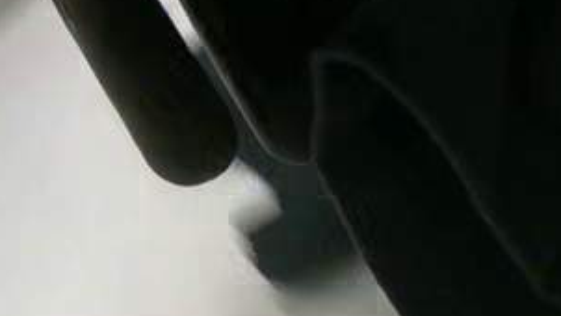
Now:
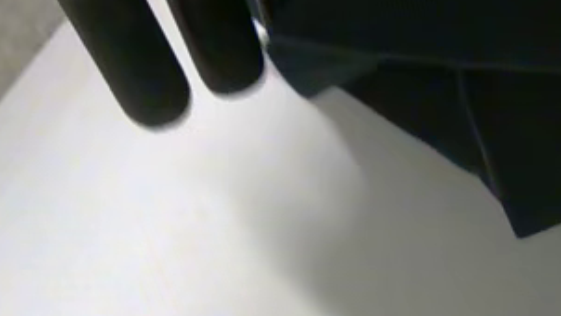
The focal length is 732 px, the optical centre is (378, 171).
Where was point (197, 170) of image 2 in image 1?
[74, 179]
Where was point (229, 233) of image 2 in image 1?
[86, 226]
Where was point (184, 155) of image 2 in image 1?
[67, 167]
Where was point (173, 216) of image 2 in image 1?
[52, 209]
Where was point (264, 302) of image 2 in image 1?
[99, 271]
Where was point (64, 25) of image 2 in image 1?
out of view
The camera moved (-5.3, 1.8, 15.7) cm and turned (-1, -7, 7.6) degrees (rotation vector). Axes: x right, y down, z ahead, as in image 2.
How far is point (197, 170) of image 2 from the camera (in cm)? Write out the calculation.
In image 1: (74, 179)
Lens distortion: small
Corrected for the turn = (74, 179) rotated by (1, 7, -7.6) degrees = (177, 199)
Disparity in y = 199 − 170 = 29 px
Pixels from centre = 199 − 171 = 28 px
Depth = (focal length × move down − pixels from centre × move ahead) / disparity = (732 × 1.8 − 28 × 15.7) / 29 = (1317.6 − 439.6) / 29 = 878 / 29 = 30.3 cm
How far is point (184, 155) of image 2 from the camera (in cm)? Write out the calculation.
In image 1: (67, 167)
Lens distortion: small
Corrected for the turn = (67, 167) rotated by (1, 7, -7.6) degrees = (169, 188)
Disparity in y = 188 − 155 = 33 px
Pixels from centre = 188 − 171 = 17 px
Depth = (focal length × move down − pixels from centre × move ahead) / disparity = (732 × 1.8 − 17 × 15.7) / 33 = (1317.6 − 266.9) / 33 = 1050.7 / 33 = 31.8 cm
